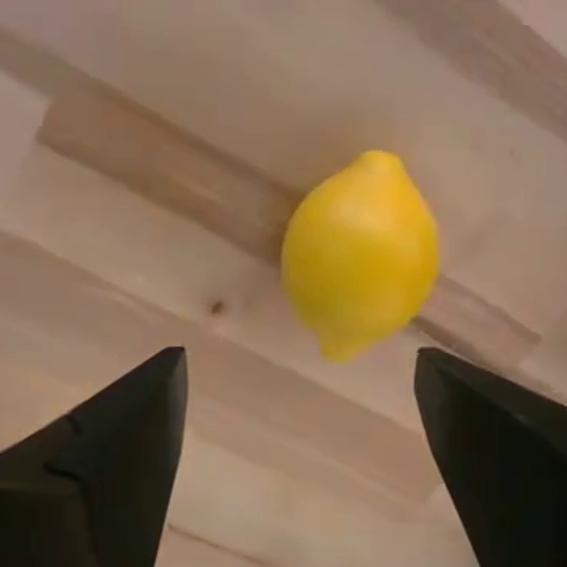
pre-approach end effector alignment for the yellow lemon	13 mm to the right and 23 mm up.
the yellow lemon depth along approach from the fingertips	31 mm.
